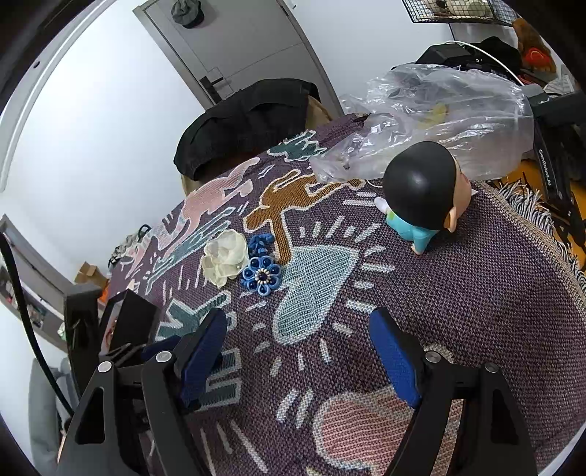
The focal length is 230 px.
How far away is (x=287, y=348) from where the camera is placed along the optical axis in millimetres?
177

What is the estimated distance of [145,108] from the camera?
111.0cm

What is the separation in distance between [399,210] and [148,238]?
57.9 centimetres

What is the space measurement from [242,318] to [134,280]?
389 mm

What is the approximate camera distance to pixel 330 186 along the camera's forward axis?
286 millimetres

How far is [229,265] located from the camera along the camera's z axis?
25.5 centimetres

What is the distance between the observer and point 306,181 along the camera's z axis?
1.045ft

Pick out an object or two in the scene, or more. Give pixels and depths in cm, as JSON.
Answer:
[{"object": "cream flower", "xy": [224, 258], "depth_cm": 25.9}]

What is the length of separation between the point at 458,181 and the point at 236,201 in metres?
0.353

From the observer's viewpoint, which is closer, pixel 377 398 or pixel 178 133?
pixel 377 398

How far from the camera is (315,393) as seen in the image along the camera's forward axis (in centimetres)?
14.1

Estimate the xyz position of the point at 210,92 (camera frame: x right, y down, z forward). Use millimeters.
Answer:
(-594, -1101, 1191)

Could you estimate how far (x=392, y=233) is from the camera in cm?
20.0

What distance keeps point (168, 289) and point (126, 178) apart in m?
1.733

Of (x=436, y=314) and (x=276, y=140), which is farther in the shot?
(x=276, y=140)

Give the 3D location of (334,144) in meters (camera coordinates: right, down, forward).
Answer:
(0.067, -0.191, 0.363)

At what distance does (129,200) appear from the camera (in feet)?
4.963

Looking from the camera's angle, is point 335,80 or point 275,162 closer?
point 275,162
